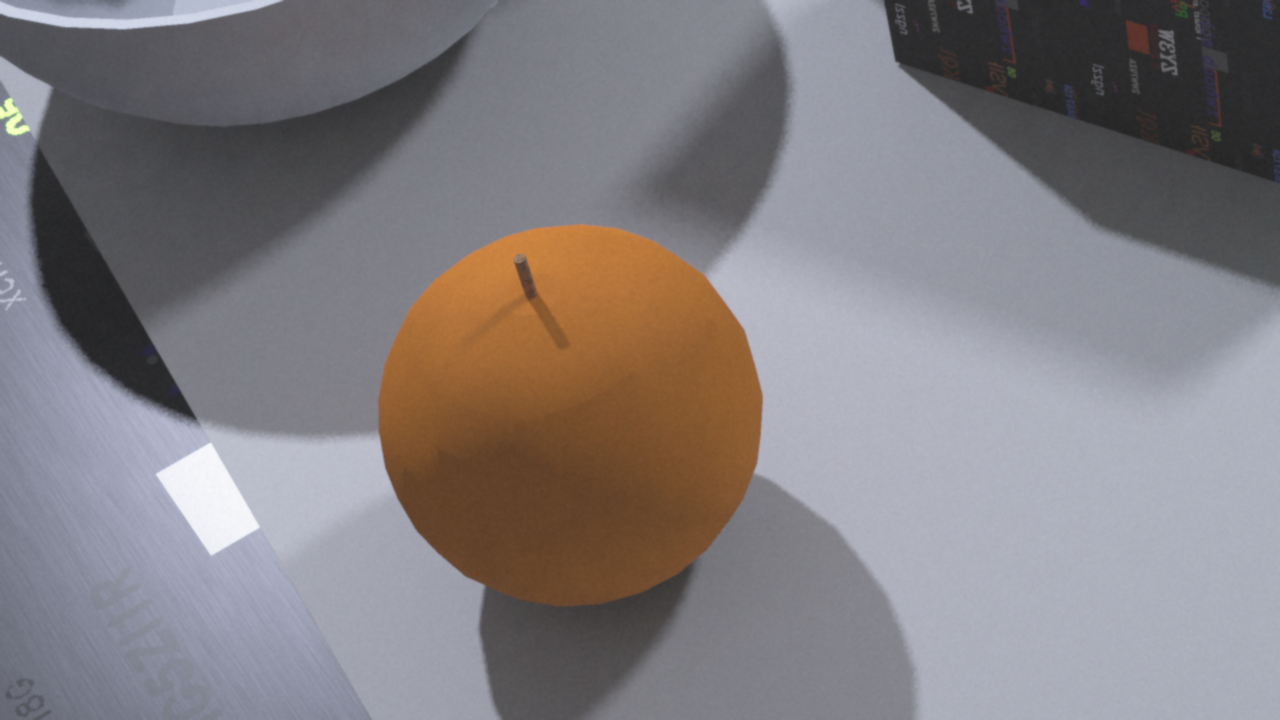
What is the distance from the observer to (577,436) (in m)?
0.59

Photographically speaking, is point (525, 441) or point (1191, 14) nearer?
point (525, 441)

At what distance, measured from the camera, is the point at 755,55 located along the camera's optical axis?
0.74 m

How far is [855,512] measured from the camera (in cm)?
63.9

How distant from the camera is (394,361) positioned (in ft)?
2.01

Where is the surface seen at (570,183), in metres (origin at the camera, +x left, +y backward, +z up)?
(0.016, -0.723, 0.041)

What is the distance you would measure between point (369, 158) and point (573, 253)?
0.487 ft

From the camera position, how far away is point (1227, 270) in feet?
2.18

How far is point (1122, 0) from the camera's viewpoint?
664mm

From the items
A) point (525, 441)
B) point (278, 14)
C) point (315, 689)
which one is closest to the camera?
point (525, 441)

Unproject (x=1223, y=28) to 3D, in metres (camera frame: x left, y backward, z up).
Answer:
(-0.123, -0.652, 0.070)

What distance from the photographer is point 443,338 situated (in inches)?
23.64

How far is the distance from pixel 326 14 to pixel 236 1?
0.11 meters

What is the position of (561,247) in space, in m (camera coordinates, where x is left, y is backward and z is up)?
(0.015, -0.608, 0.022)

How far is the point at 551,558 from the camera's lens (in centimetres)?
59.8

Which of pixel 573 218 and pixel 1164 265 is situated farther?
pixel 573 218

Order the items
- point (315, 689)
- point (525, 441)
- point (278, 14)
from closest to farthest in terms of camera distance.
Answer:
point (525, 441), point (315, 689), point (278, 14)

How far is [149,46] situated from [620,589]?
0.568ft

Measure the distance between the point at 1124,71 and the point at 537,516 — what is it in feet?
0.59

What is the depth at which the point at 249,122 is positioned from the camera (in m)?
0.73

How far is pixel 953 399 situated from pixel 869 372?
0.02 metres

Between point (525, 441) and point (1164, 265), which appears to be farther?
point (1164, 265)

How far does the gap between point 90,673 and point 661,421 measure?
0.478 ft
